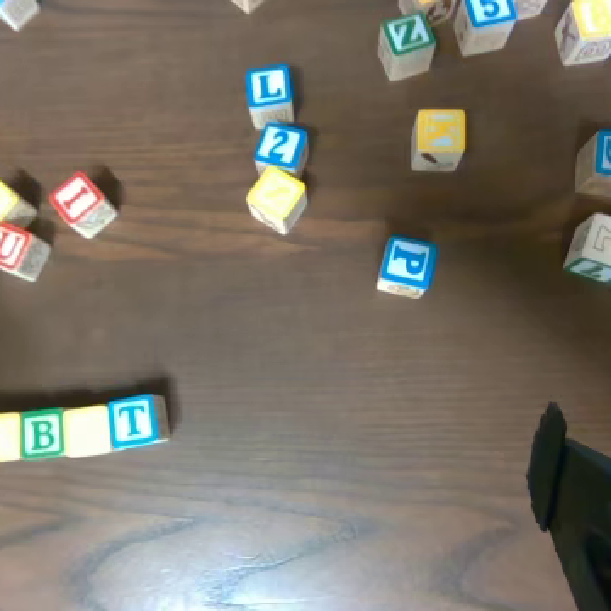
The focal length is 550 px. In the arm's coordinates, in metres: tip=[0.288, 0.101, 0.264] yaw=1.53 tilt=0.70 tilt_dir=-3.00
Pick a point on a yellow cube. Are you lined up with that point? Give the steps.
Yellow cube: at (277, 194)
Spot straight below the gripper: (308, 465)
Offset right in the image ≈ -0.015 m
Offset up in the image ≈ 0.173 m
Image right, in the arm's axes = (cos(yaw), sin(yaw)) = (cos(1.53), sin(1.53)) = (0.041, 0.999)
Image up, in the arm's axes = (-sin(yaw), cos(yaw)) = (-0.999, 0.041)
Move = offset right × image right + offset up × image up = -0.015 × (0.041, 0.999) + 0.173 × (-0.999, 0.041) = (-0.173, -0.008) m
New position = tip + move = (0.288, 0.101) + (-0.173, -0.008) = (0.115, 0.093) m
Length of the move = √((-0.173)² + (-0.008)²) = 0.173 m
Lined up (within 0.02 m)? 0.173 ≥ 0.02, so no
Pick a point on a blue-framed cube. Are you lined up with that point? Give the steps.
Blue-framed cube: at (406, 274)
Spot straight below the gripper: (308, 465)
Offset right in the image ≈ 0.064 m
Offset up in the image ≈ 0.115 m
Image right, in the arm's axes = (cos(yaw), sin(yaw)) = (cos(1.53), sin(1.53)) = (0.041, 0.999)
Image up, in the arm's axes = (-sin(yaw), cos(yaw)) = (-0.999, 0.041)
Move = offset right × image right + offset up × image up = 0.064 × (0.041, 0.999) + 0.115 × (-0.999, 0.041) = (-0.112, 0.069) m
New position = tip + move = (0.288, 0.101) + (-0.112, 0.069) = (0.176, 0.170) m
Length of the move = √((-0.112)² + 0.069²) = 0.132 m
Lined up (within 0.02 m)? 0.132 ≥ 0.02, so no
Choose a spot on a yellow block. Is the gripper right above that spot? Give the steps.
Yellow block: at (2, 425)
Spot straight below the gripper: (308, 465)
Offset right in the image ≈ -0.197 m
Offset up in the image ≈ 0.023 m
Image right, in the arm's axes = (cos(yaw), sin(yaw)) = (cos(1.53), sin(1.53)) = (0.041, 0.999)
Image up, in the arm's axes = (-sin(yaw), cos(yaw)) = (-0.999, 0.041)
Move = offset right × image right + offset up × image up = -0.197 × (0.041, 0.999) + 0.023 × (-0.999, 0.041) = (-0.031, -0.196) m
New position = tip + move = (0.288, 0.101) + (-0.031, -0.196) = (0.257, -0.095) m
Length of the move = √((-0.031)² + (-0.196)²) = 0.198 m
Lined up (within 0.02 m)? 0.198 ≥ 0.02, so no
